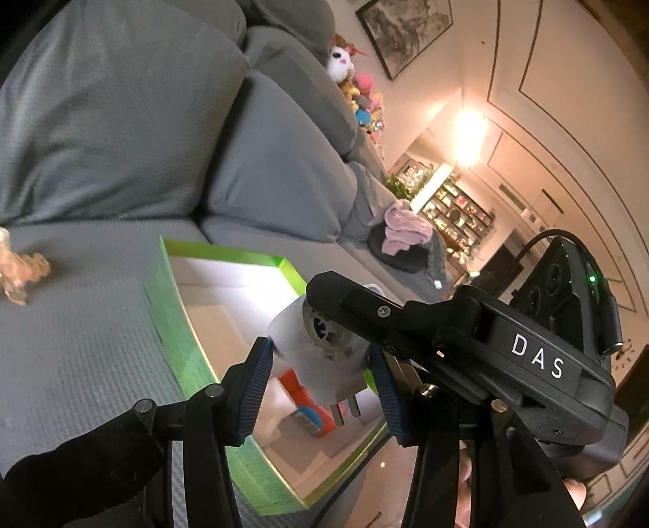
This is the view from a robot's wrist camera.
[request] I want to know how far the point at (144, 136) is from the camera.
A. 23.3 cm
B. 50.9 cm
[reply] A.
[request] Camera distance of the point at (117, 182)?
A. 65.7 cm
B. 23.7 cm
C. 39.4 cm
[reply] B.
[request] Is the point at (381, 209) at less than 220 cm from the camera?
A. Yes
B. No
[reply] A.
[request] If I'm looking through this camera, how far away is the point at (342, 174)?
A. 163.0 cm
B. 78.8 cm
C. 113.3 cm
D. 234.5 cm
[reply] B.
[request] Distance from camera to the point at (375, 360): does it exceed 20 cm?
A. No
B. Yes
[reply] A.
